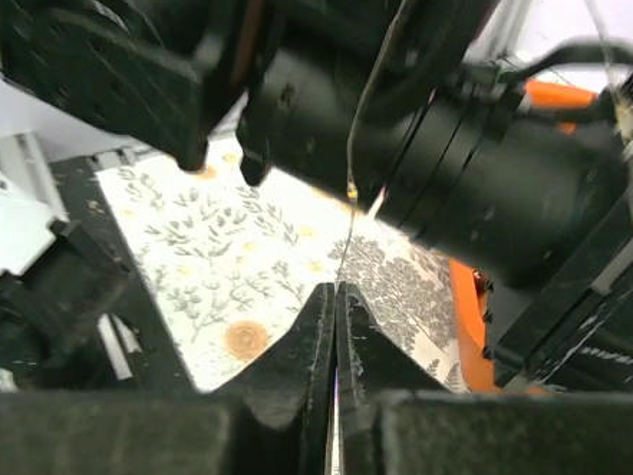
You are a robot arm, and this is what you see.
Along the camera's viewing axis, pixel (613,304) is 0.169 m out.
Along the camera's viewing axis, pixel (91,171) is 0.623 m out.
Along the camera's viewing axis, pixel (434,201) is 0.175 m out.
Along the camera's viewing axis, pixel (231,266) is 0.549 m out.
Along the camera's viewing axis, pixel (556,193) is 0.167 m out.
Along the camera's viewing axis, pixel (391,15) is 0.140 m out.
